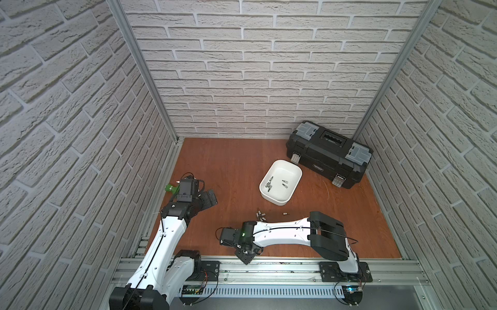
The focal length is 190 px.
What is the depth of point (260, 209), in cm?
92.5
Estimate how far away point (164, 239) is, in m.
0.48
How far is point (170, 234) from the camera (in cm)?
48.9
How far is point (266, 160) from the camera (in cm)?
111.7
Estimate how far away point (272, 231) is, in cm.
53.5
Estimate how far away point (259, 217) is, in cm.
89.3
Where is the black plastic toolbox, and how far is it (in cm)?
(311, 145), 96.1 cm
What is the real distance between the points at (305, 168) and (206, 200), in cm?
60.7
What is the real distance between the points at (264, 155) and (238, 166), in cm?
17.8
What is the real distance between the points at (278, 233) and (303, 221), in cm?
7.8
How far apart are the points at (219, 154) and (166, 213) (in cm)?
63.0
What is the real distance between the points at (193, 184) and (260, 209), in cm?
41.1
